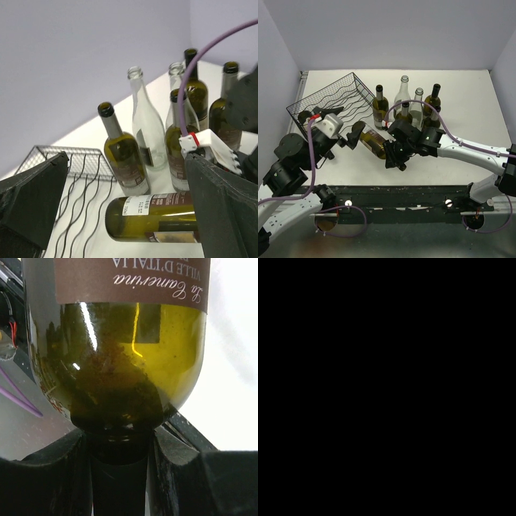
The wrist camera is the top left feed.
Operator: How far into the scene is the point at (x=196, y=194), counting from the camera, in cm? Tell me briefly.
Robot: 12.2 cm, roughly.
Operator: Is the bottle at (x=161, y=218) further away from the camera than the point at (x=161, y=153)? Yes or no?
Robot: No
Operator: Between the point at (x=11, y=239) and the point at (x=113, y=180), which is nearer the lens? Answer in a sentence.
Robot: I'd say the point at (x=11, y=239).
Operator: What is the distance between the camera and the point at (x=233, y=15), in cm? Tell me briefly.
Robot: Approximately 78.0 cm.
Operator: From the viewpoint of this shot, is the point at (x=83, y=81) under 40 cm away? Yes or no?
Robot: No
Operator: the depth at the point at (x=97, y=66), in cm? Tell me briefly.
Robot: 77.2 cm.
